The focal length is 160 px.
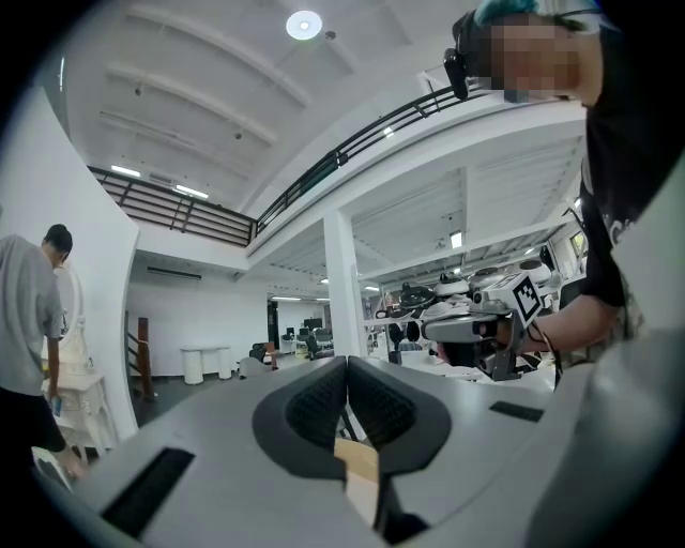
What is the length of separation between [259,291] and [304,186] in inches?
129.03

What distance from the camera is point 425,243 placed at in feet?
10.412

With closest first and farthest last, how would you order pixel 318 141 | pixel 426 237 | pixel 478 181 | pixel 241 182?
pixel 478 181, pixel 426 237, pixel 318 141, pixel 241 182

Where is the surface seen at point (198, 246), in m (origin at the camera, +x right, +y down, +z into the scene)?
(-2.732, -0.549, 2.374)

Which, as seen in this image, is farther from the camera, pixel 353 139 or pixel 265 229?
pixel 265 229

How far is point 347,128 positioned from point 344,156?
1990 millimetres

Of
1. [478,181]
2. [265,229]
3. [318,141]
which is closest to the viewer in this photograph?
[478,181]

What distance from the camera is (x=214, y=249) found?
8.598 ft

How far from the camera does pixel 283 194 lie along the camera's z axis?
290.4 centimetres

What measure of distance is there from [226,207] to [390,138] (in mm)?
6596

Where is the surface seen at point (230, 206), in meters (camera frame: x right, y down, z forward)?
(-4.578, -2.796, 5.356)

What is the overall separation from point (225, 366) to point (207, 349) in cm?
57.2

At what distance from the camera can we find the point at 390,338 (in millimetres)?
1846

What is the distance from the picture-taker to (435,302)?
1.225m

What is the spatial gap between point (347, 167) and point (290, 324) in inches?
254.17

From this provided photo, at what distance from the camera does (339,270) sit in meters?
1.566

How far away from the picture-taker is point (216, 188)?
14.876 ft

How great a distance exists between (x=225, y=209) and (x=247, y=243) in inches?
37.20

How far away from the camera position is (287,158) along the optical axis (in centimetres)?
319.7

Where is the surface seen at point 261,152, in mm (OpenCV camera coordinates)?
(-2513, -3702, 3824)

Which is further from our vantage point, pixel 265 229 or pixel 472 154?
pixel 265 229

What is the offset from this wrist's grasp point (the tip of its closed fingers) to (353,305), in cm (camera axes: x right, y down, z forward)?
(6.6, 22.4, 140.2)

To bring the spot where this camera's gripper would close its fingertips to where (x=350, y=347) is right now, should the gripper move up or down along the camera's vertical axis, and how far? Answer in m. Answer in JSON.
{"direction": "down", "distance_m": 0.585}

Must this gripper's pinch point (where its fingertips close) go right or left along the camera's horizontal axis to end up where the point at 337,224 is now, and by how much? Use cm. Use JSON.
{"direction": "left", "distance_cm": 9.5}

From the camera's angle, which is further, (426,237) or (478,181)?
(426,237)

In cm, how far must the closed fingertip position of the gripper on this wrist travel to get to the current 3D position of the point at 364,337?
141.9

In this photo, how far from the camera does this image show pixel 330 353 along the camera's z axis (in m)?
2.451
